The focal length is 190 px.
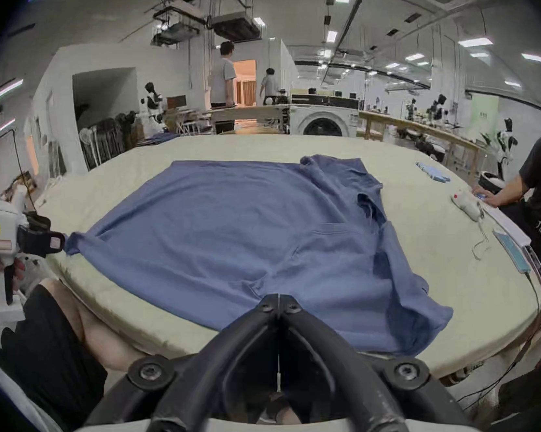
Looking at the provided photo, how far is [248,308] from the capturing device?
0.184 meters

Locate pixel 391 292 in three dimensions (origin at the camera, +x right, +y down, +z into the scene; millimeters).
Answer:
(141, 90, 175)

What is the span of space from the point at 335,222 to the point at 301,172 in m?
0.202

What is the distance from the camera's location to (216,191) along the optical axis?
0.399 meters

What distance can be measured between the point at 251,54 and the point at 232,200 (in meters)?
6.760

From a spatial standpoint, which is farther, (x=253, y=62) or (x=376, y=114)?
(x=253, y=62)

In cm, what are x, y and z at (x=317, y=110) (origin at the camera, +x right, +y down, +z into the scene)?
(37.8, -87.5, 133.7)

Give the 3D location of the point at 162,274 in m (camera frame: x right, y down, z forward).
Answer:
(-0.146, 0.079, 0.217)

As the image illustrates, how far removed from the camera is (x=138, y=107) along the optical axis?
11.406 ft

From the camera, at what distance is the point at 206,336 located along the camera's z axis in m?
0.161

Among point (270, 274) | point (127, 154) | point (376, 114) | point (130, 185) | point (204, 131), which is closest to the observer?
point (270, 274)

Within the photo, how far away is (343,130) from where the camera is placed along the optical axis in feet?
4.593

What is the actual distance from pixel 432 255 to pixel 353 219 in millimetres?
159

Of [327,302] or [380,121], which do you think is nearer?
[327,302]

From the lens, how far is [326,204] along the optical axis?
33.6 cm

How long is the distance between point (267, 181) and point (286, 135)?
0.719m

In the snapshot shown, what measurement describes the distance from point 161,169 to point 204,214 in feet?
1.288

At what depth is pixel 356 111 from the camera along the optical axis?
1268 mm

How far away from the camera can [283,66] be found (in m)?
5.033

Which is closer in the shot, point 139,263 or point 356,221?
point 139,263

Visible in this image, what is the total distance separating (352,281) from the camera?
206 millimetres

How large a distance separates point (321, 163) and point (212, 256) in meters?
0.367

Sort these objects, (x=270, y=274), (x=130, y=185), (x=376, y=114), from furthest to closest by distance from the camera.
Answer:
(x=376, y=114) → (x=130, y=185) → (x=270, y=274)
